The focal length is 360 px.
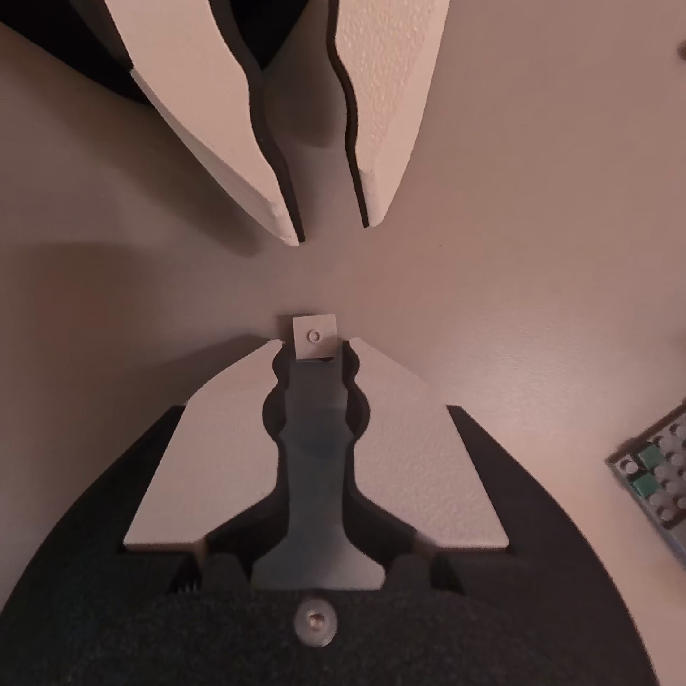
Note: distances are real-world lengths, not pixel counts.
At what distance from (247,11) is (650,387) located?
0.215m

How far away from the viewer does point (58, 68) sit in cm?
14.8

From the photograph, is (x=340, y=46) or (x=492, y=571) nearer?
(x=492, y=571)

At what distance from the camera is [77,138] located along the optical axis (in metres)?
0.147

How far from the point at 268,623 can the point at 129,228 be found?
6.10 inches

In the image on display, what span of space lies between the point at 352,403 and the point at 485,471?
0.131 ft

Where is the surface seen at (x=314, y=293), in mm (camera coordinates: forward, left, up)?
(152, 13, 20)

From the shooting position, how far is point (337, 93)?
0.508 ft

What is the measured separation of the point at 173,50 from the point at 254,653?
11.1 centimetres

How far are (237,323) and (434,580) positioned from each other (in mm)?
117

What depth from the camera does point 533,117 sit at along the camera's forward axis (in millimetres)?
159

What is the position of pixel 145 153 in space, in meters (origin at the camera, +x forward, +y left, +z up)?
(0.149, 0.082, 0.077)

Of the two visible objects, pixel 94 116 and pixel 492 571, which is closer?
pixel 492 571

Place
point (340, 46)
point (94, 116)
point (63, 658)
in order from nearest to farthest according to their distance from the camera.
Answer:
point (63, 658) < point (340, 46) < point (94, 116)

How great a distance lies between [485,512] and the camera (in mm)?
68

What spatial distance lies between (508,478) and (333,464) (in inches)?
3.42

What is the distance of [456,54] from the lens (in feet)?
0.519

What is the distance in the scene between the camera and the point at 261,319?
15.0cm

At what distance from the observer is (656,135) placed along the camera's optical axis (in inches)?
6.38

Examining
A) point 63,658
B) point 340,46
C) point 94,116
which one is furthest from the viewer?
point 94,116

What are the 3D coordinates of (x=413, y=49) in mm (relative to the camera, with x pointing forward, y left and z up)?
(82, -14, 61)

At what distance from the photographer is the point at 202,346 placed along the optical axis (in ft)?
0.486
